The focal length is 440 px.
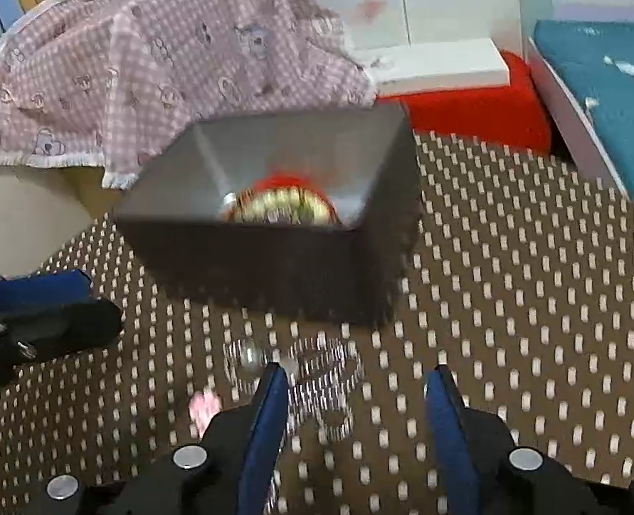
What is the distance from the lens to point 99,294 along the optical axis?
0.282 meters

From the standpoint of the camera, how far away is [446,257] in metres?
0.223

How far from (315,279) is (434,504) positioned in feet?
0.341

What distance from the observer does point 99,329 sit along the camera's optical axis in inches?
5.45

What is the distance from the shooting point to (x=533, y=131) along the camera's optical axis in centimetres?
108.4

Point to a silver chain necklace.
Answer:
[321, 373]

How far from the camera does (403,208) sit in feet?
0.685

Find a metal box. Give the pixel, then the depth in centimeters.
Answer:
[278, 266], 19.0 centimeters

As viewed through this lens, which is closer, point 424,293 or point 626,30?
point 424,293

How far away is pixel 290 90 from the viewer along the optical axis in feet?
3.599

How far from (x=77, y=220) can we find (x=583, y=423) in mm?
1187

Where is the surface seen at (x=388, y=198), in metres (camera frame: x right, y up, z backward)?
(0.030, 0.025, -0.184)

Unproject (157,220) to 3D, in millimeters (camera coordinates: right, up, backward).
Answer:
(-75, 17, -198)

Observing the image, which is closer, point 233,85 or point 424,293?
point 424,293

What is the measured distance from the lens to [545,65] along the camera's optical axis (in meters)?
1.009

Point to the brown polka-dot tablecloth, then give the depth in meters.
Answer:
[570, 373], 0.160 meters

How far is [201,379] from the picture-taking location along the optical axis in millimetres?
210

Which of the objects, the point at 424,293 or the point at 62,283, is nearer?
the point at 62,283

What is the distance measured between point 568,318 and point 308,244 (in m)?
0.122

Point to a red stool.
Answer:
(463, 109)

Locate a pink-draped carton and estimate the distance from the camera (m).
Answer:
(157,60), 0.713 m

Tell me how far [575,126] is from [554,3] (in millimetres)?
568
